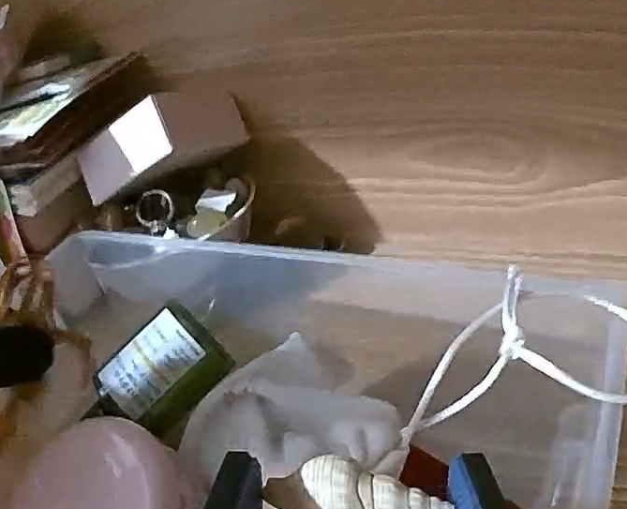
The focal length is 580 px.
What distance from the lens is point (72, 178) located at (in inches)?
12.37

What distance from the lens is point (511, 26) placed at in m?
0.259

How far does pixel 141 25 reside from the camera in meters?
0.329

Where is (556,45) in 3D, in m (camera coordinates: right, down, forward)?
(0.116, -0.106, 0.254)

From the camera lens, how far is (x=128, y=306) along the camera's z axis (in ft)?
0.987

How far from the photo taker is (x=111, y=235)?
0.888 feet

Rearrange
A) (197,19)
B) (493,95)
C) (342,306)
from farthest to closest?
(197,19) → (493,95) → (342,306)

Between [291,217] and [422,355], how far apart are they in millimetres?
173

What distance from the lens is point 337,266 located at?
20.6 centimetres

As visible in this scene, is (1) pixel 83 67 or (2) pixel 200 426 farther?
(1) pixel 83 67

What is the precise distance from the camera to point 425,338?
0.204m

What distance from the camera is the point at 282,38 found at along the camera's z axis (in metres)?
0.306

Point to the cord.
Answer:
(22,290)

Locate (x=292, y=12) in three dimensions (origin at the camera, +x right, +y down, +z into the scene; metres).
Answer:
(-0.013, -0.132, 0.295)

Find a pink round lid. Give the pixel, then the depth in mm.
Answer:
[97,503], 139 mm

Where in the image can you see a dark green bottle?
(163, 363)

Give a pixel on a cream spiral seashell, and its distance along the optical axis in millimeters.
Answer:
[374, 499], 110 millimeters

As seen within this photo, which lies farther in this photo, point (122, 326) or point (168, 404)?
point (122, 326)

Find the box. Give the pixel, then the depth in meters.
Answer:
[613,363], 0.141 meters

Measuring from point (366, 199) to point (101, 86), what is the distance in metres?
0.175

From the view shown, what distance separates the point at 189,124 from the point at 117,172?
0.047 metres

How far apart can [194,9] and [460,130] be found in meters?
0.166

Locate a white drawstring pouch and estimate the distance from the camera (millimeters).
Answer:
[304, 424], 159 millimeters
